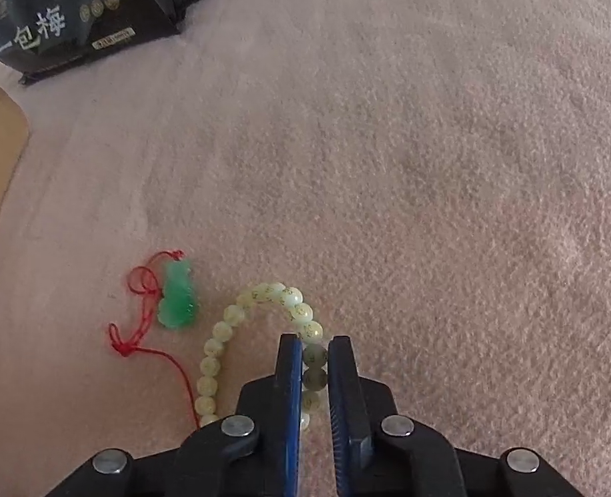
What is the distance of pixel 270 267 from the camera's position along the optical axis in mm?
161

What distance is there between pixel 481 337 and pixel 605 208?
0.249 feet

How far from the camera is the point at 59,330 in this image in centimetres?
17.8

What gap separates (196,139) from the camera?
8.31 inches

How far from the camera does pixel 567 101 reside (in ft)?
0.520

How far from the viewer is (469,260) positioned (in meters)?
0.140

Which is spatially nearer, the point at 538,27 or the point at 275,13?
the point at 538,27

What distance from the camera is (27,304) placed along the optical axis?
193 mm

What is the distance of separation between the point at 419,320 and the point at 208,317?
0.265ft

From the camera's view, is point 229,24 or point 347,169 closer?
point 347,169

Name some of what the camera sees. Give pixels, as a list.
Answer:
- pale bead bracelet (231, 329)

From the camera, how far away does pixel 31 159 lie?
264 millimetres

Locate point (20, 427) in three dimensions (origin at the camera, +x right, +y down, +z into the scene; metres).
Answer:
(-0.145, 0.093, 0.158)

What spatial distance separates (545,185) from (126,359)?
0.189 meters

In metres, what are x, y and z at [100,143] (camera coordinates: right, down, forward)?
(-0.134, -0.068, 0.239)

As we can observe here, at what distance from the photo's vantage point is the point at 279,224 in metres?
0.169

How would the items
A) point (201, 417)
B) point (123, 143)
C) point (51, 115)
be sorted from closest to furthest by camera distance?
point (201, 417)
point (123, 143)
point (51, 115)

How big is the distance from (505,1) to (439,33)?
6.3cm
